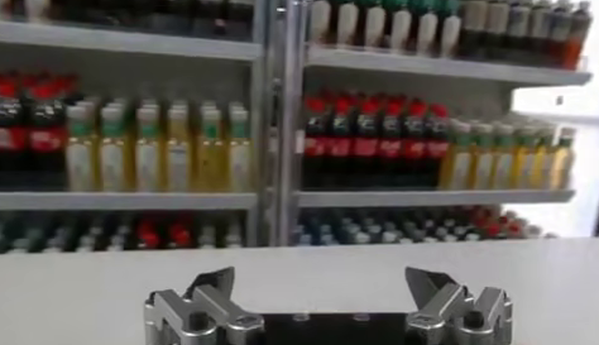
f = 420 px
**The bottle shelves at (272, 125) — depth (cm)?**
93.4 cm

**What distance is there between the spot at (458, 236) and the bottle shelves at (272, 125) (cm)?**
69.9 cm

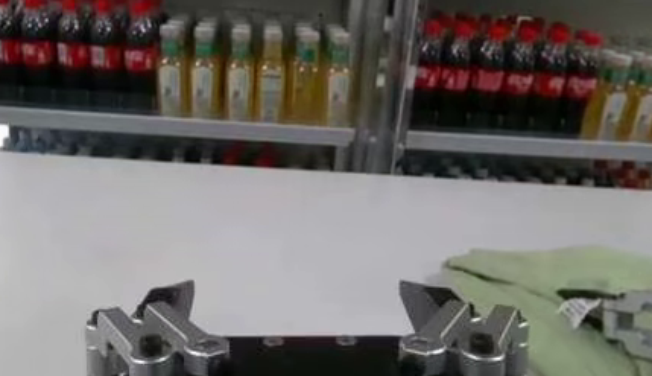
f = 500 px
**The shirt at (573, 325) — depth (cm)?**
36.2 cm

**What distance is there between the spot at (251, 180) and the spot at (382, 198) (cm)?**
15.1 cm

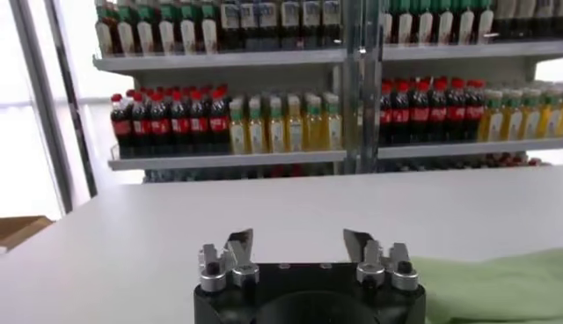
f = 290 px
**The shirt at (493, 286) — depth (cm)?**
29.4 cm

**What distance is there between the shirt at (493, 286) and the spot at (486, 32) (cm)?**
110.3 cm

